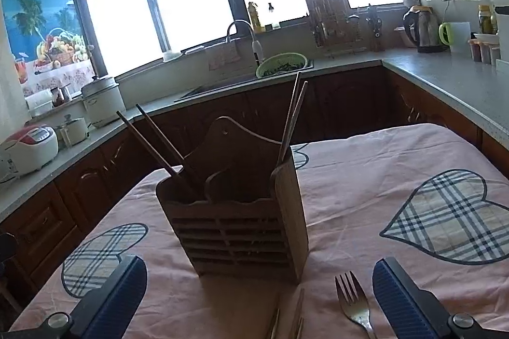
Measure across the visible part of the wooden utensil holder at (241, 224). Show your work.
Actual span ~ 18.3 cm
Edges: (227, 274), (240, 125)
Span in pixels = sqrt((240 - 227)**2 + (274 - 125)**2) = 150 px
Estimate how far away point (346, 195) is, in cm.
45.8
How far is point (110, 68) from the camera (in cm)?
232.9
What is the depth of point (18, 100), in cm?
136.4
